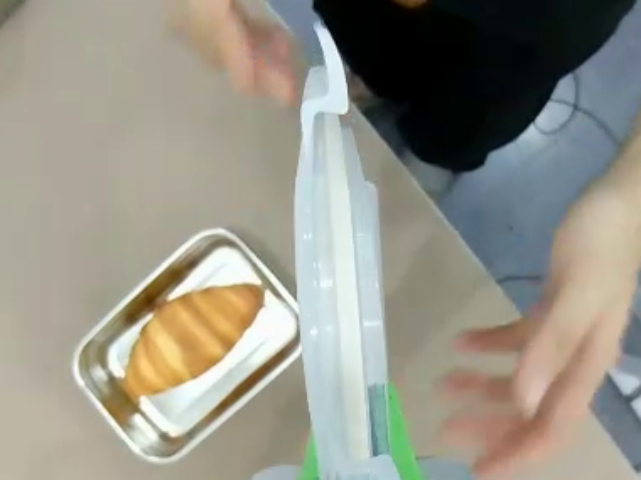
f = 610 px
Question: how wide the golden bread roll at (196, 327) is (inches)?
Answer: About 2.6 in.

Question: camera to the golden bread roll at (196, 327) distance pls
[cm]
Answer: About 49.0 cm from the camera.

